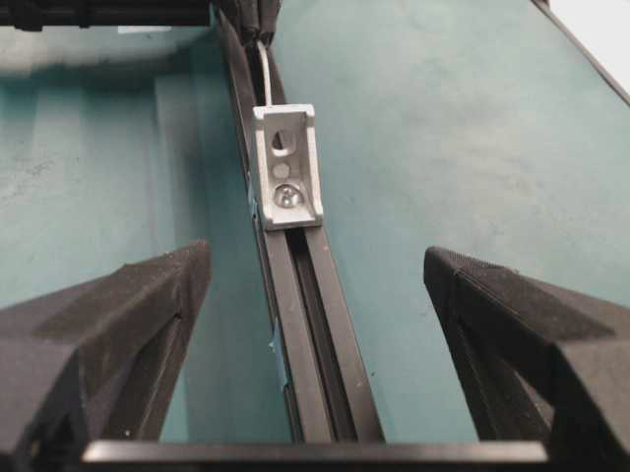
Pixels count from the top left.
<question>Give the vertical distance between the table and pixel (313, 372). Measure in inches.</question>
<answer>Its height is 1.4 in.</answer>
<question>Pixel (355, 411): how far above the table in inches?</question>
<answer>Its height is 1.5 in.</answer>
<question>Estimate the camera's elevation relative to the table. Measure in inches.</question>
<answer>It's 6.9 in up.</answer>
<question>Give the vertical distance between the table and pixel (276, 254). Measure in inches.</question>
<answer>It's 1.4 in up.</answer>
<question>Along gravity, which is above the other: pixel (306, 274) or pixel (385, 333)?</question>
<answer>It's pixel (306, 274).</answer>
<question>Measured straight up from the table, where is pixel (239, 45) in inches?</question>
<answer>It's 1.3 in up.</answer>
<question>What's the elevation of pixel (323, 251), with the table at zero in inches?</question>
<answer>It's 1.4 in up.</answer>
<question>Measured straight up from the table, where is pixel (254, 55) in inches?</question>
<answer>It's 1.3 in up.</answer>
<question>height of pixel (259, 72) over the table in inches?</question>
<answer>It's 1.3 in up.</answer>
